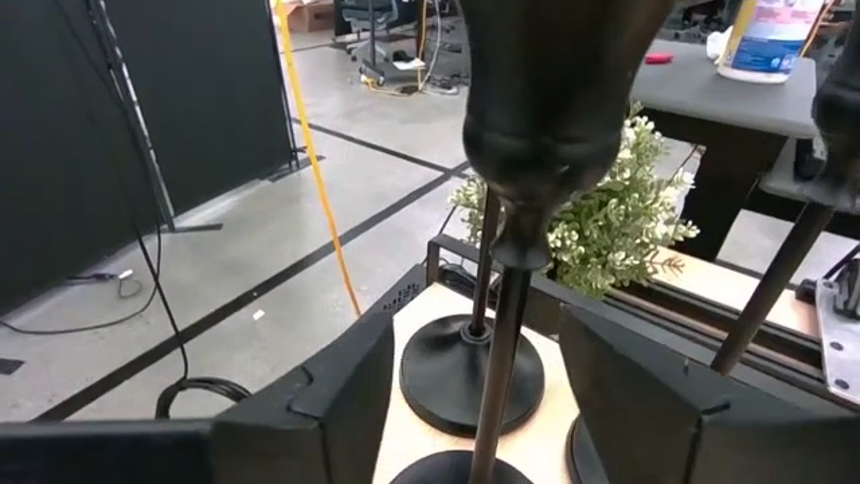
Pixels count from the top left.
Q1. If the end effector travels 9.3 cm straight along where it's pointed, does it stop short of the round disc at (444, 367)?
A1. nope

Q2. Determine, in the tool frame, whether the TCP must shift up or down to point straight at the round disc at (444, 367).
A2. down

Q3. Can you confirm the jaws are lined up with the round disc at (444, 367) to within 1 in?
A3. nope

